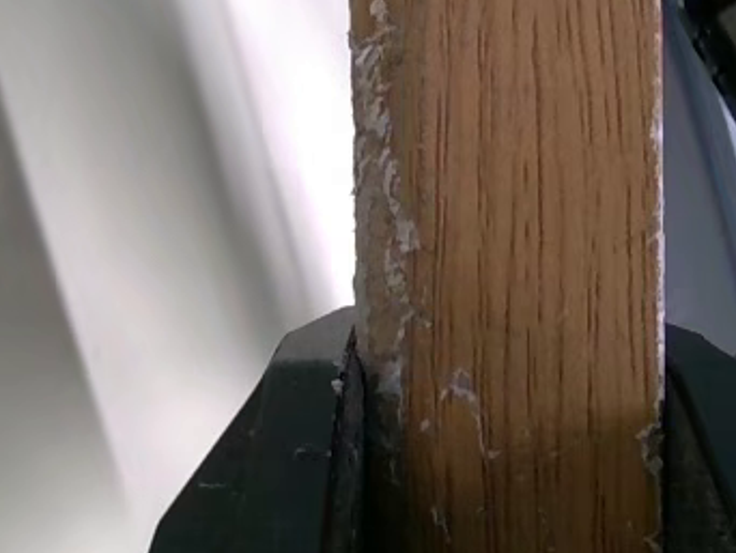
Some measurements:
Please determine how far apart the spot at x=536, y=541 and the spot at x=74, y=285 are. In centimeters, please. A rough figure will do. 13
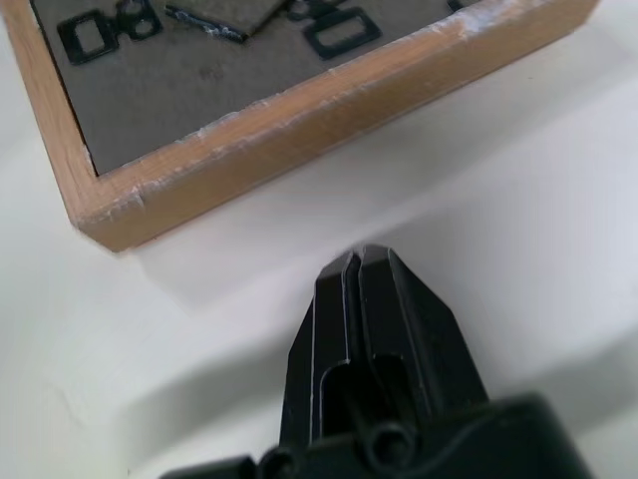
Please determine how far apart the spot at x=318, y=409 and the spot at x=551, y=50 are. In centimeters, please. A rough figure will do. 13
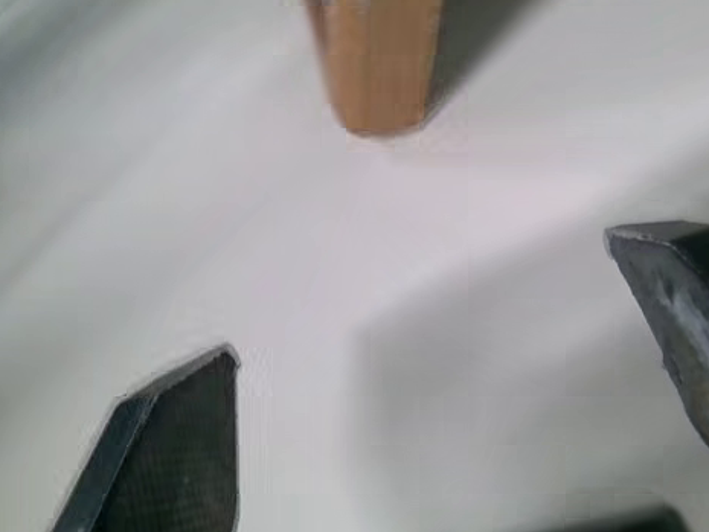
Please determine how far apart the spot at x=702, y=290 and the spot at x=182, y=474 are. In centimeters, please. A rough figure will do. 7
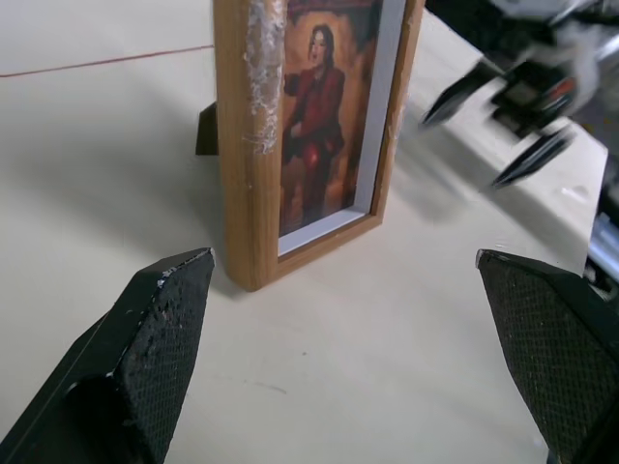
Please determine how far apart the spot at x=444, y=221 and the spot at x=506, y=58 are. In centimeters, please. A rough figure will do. 13
